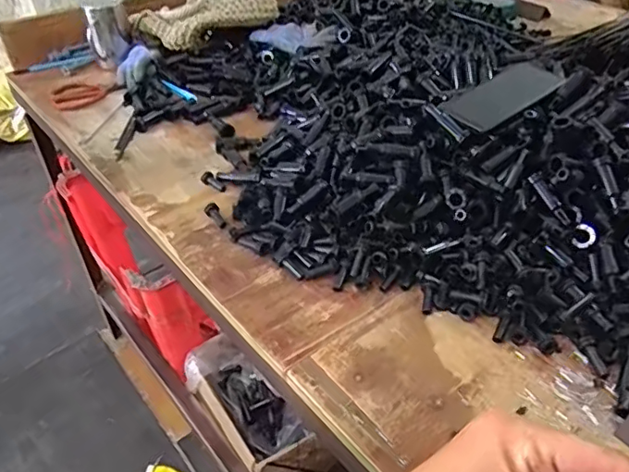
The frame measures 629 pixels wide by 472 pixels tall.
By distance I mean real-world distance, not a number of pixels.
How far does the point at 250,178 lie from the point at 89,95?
412mm

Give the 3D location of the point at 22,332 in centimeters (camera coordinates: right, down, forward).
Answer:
(-78.9, 26.1, 149.9)

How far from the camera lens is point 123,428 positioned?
1290mm

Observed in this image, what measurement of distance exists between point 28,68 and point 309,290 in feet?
2.539

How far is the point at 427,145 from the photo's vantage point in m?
0.671

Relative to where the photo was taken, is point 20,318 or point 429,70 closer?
point 429,70

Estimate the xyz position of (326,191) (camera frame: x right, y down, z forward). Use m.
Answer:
(0.014, -0.054, 0.672)

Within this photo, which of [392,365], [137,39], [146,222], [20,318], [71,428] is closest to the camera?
[392,365]

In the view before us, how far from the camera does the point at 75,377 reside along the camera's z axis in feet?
4.524

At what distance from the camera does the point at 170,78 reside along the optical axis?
3.135 ft

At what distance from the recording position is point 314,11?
3.509 feet

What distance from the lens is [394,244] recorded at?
0.594m

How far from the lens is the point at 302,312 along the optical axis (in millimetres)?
573

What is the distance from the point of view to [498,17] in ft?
3.624

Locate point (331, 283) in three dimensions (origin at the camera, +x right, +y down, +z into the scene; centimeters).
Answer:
(1.8, 5.1, 59.8)

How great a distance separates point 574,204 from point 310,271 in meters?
0.302

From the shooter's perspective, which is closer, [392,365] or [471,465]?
[471,465]

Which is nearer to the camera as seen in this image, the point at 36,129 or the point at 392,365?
the point at 392,365

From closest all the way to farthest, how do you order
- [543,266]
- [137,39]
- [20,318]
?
1. [543,266]
2. [137,39]
3. [20,318]

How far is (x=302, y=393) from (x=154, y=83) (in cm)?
65.2

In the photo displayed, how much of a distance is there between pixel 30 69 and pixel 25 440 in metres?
0.793

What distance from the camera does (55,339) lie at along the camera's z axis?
4.755ft

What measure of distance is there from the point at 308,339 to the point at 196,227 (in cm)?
22.4
